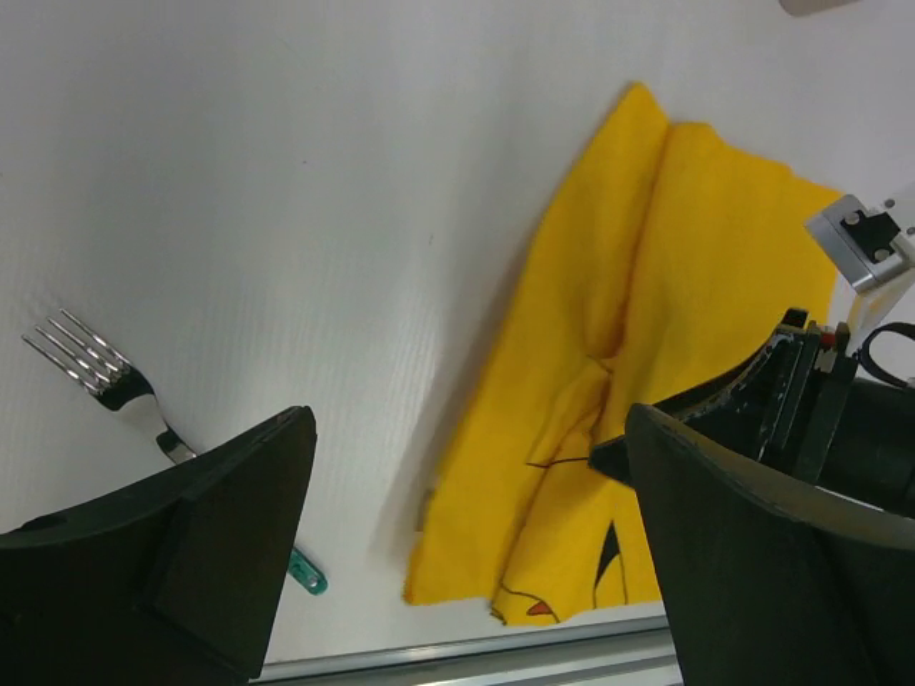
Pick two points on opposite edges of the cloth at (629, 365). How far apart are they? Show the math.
Physical size ≈ 40.5 cm
Opposite edges: (493, 612), (747, 153)
Size in pixels = √((747 - 493)² + (612 - 153)²) = 525 px
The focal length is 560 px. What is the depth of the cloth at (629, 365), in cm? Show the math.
Distance from the camera = focal length × physical size / size in pixels = 560 × 40.5 / 525 = 43.2 cm
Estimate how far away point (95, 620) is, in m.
0.064
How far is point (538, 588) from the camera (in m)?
0.407
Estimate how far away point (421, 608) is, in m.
0.382
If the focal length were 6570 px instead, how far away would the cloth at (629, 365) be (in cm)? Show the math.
Distance from the camera = focal length × physical size / size in pixels = 6570 × 40.5 / 525 = 506.8 cm
